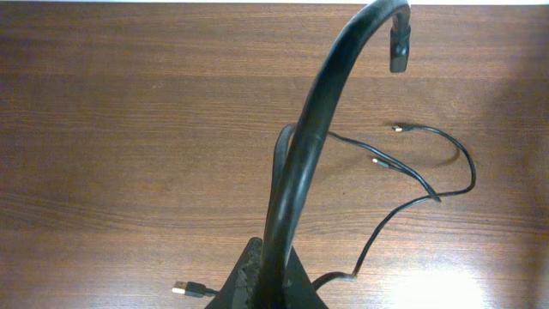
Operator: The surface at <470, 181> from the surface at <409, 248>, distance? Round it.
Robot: 16 centimeters.
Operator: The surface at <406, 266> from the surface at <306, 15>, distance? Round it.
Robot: 48 centimeters.
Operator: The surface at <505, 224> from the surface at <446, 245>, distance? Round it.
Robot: 11 centimeters.
